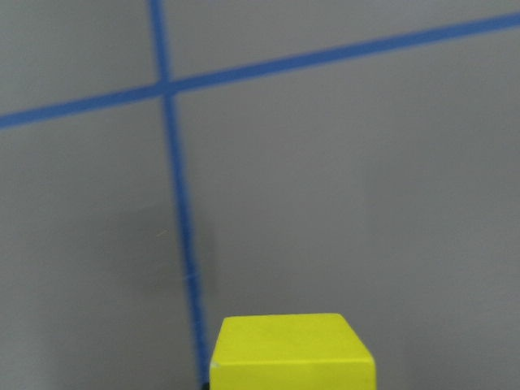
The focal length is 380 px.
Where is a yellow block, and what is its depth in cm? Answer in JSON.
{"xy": [291, 351], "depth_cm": 12.4}
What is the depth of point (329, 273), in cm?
27.8
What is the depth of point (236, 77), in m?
0.283
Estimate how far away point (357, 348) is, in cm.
12.4
